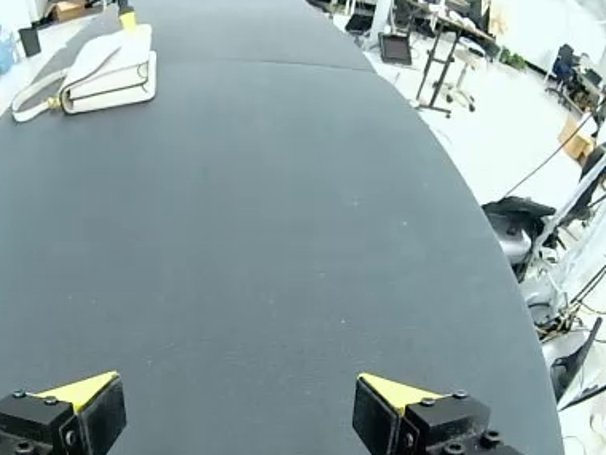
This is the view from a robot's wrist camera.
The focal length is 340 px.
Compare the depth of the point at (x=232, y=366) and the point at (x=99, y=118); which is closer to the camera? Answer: The point at (x=232, y=366) is closer to the camera.
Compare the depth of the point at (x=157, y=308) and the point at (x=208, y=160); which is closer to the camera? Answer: The point at (x=157, y=308) is closer to the camera.
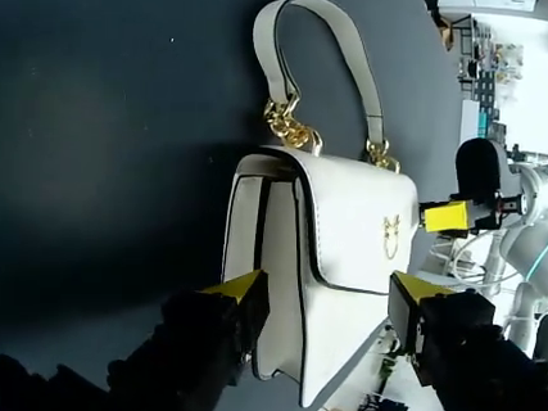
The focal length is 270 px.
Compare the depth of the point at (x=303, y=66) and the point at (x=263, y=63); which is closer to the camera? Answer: The point at (x=263, y=63) is closer to the camera.
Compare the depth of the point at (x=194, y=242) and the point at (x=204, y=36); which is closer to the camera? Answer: The point at (x=204, y=36) is closer to the camera.
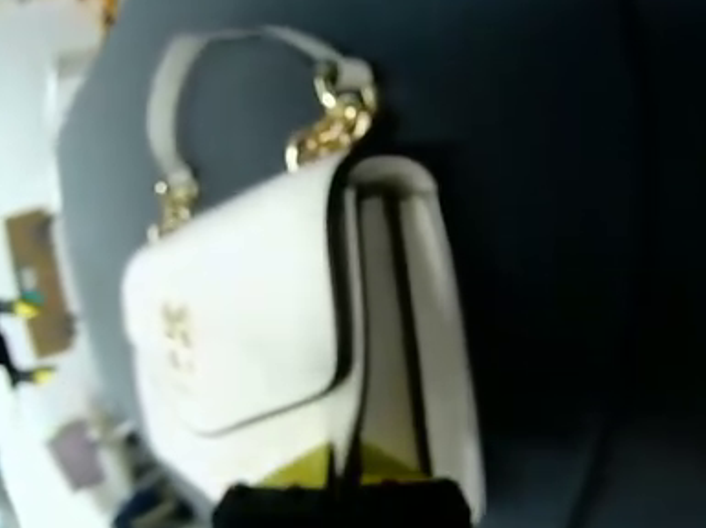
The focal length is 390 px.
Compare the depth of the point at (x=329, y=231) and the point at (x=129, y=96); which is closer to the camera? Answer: The point at (x=329, y=231) is closer to the camera.
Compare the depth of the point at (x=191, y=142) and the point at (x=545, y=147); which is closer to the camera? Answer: The point at (x=545, y=147) is closer to the camera.
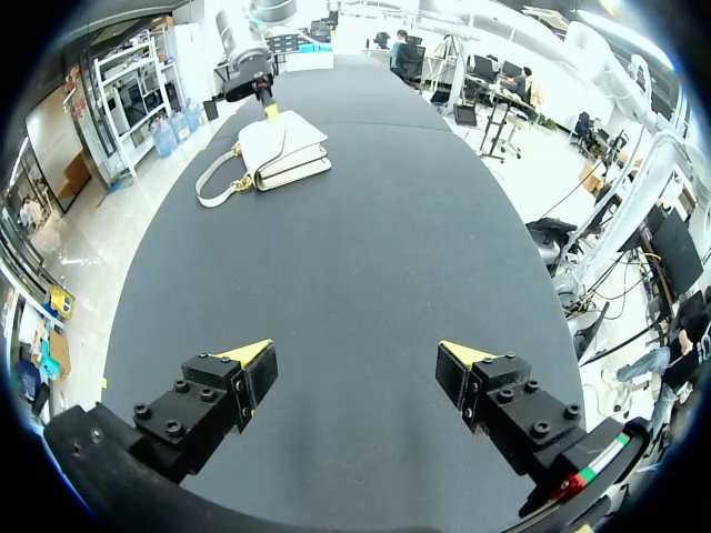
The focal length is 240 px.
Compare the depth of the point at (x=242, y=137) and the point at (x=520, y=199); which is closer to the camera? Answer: The point at (x=242, y=137) is closer to the camera.
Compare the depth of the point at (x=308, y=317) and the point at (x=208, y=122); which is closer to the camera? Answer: The point at (x=308, y=317) is closer to the camera.
